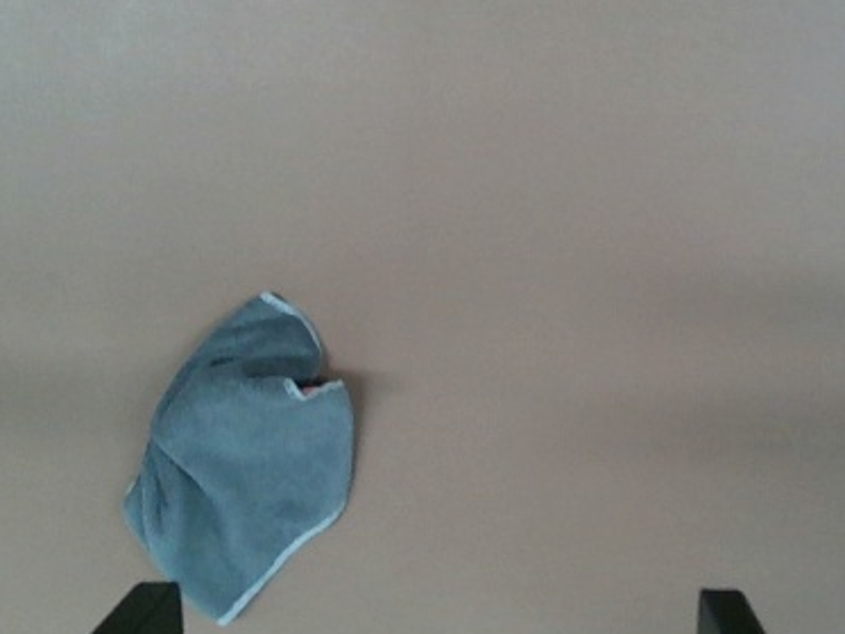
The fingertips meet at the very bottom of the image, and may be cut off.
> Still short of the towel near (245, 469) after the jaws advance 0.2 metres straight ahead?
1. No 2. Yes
2
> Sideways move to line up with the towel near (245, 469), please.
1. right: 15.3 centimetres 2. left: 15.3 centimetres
2
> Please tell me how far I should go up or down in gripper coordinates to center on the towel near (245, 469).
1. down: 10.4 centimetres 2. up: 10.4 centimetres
1
